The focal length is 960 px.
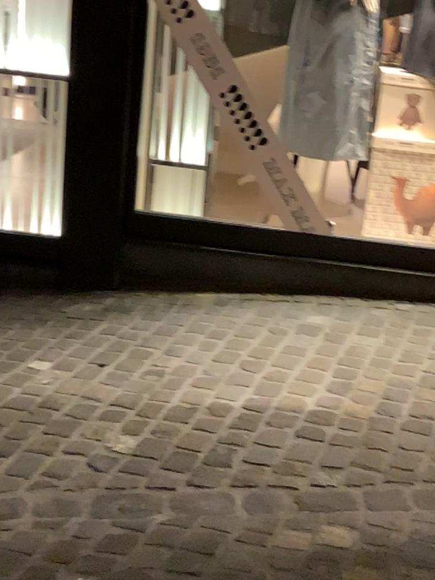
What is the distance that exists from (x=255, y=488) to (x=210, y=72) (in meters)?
1.91

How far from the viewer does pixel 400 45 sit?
431cm

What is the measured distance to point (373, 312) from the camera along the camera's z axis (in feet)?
12.7

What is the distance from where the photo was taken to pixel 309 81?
13.7 ft

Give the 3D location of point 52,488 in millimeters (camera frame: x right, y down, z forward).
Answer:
(-443, 530, 2682)

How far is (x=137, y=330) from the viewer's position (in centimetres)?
369

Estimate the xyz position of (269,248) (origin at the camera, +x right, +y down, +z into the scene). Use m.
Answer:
(0.22, -0.18, 4.16)

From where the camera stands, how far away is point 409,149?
14.1 feet

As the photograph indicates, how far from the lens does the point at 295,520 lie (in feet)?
8.20

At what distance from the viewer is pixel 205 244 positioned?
13.7ft

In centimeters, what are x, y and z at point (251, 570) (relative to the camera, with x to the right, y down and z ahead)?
(8, 64, 229)

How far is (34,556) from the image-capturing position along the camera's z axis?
7.77 ft

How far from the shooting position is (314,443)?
2.90 metres
